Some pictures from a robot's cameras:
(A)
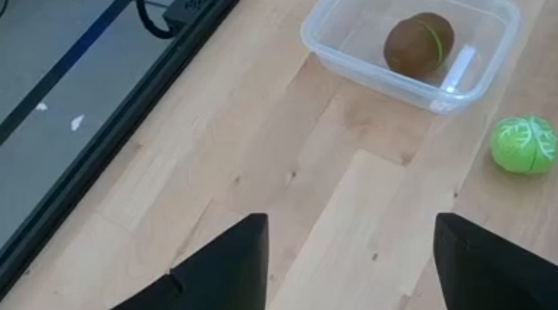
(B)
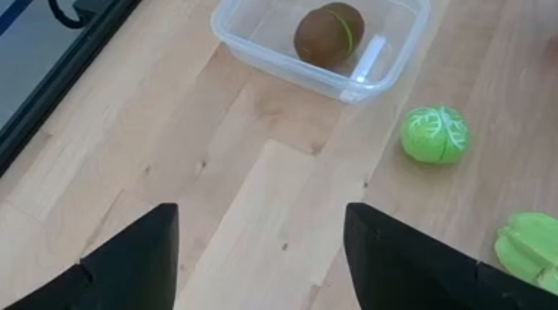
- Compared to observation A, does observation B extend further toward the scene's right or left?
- Right
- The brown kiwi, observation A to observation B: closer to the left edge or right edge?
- Left edge
